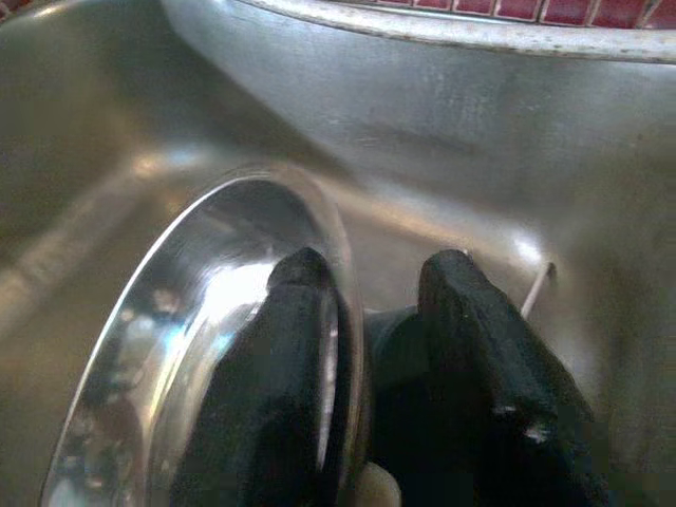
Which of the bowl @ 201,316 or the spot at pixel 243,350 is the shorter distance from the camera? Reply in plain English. Comparing the bowl @ 201,316 with the spot at pixel 243,350, the nearer to the camera is the spot at pixel 243,350.
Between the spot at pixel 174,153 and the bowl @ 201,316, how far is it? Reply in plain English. The 3D distance between the bowl @ 201,316 and the spot at pixel 174,153 comes to 8.0 inches.
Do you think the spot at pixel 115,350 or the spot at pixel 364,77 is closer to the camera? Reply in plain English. Of the spot at pixel 115,350 and the spot at pixel 364,77, nearest the camera position is the spot at pixel 115,350.
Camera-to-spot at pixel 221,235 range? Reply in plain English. The spot at pixel 221,235 is at a depth of 6.8 inches.
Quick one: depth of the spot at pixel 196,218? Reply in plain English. The camera sees the spot at pixel 196,218 at a depth of 6.7 inches.
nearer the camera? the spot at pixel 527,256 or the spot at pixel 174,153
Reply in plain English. Of the spot at pixel 527,256 and the spot at pixel 174,153, the camera is closer to the spot at pixel 527,256.
